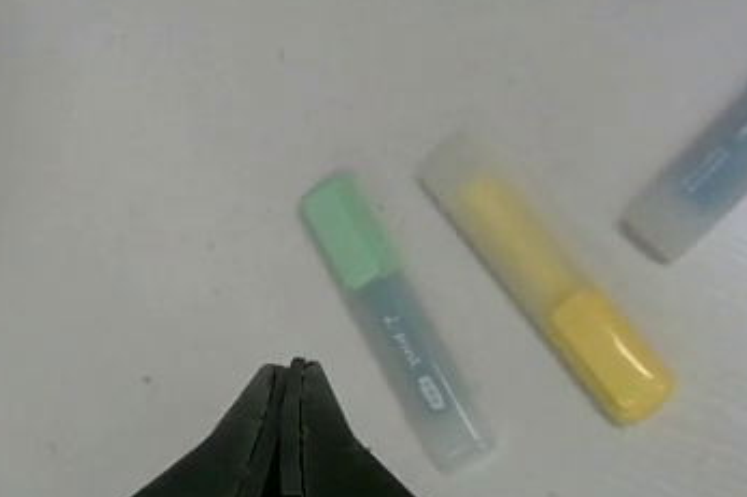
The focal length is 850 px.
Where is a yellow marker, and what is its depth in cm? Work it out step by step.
Location: (608, 356)
Opposite edges: (435, 149), (653, 410)
Apparent span = sqrt((653 - 435)^2 + (410 - 149)^2) = 340 px
Actual span ≈ 12.1 cm
Depth = focal length * actual span / apparent span = 850 * 12.1 / 340 = 30.2 cm
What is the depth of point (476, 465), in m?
0.306
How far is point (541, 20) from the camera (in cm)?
31.5
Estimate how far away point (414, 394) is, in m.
0.317
